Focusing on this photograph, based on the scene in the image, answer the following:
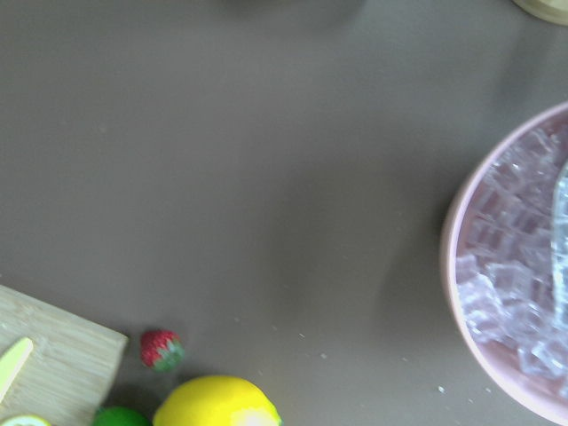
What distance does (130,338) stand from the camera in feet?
1.16

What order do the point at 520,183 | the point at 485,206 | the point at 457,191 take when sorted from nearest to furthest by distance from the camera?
the point at 520,183 → the point at 485,206 → the point at 457,191

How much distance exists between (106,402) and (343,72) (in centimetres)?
34.6

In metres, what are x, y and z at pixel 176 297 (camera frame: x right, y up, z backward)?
(-0.093, -0.074, -0.352)

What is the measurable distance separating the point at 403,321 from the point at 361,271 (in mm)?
54

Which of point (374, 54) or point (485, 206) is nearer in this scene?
point (485, 206)

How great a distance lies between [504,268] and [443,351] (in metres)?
0.10

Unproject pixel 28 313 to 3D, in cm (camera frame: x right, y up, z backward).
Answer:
(-21.8, -8.7, -34.8)

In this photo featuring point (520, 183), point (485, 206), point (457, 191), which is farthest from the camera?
point (457, 191)

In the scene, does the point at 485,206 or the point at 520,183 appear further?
the point at 485,206

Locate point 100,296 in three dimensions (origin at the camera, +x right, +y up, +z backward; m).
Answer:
(-0.160, -0.074, -0.355)

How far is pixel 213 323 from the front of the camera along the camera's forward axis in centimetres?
35.0

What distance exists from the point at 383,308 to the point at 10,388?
0.32m

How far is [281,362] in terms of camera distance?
13.65 inches

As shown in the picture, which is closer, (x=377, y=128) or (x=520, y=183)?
(x=520, y=183)

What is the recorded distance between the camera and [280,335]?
34.7 centimetres

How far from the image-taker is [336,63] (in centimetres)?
34.4

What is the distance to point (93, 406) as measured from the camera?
1.115ft

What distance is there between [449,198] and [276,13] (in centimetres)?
21.2

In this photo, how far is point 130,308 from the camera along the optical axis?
354 mm

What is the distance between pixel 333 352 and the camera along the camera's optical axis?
344 millimetres

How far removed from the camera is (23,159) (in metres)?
0.36

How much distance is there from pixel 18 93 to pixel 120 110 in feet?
0.31
